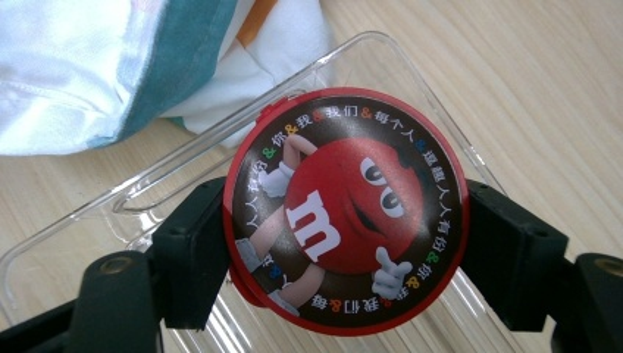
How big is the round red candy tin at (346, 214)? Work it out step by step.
Real size ~ 6.0 cm
Edges: (346, 88), (346, 334)
Size in pixels = 334 - 88 = 246 px
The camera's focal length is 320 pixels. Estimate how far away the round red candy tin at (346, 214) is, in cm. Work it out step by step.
Depth = focal length * real size / size in pixels = 320 * 6.0 / 246 = 7.8 cm
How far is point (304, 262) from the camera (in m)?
0.077
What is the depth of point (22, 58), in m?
0.130
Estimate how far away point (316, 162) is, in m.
0.078
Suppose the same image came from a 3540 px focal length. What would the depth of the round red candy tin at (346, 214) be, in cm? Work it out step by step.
Depth = focal length * real size / size in pixels = 3540 * 6.0 / 246 = 86.3 cm
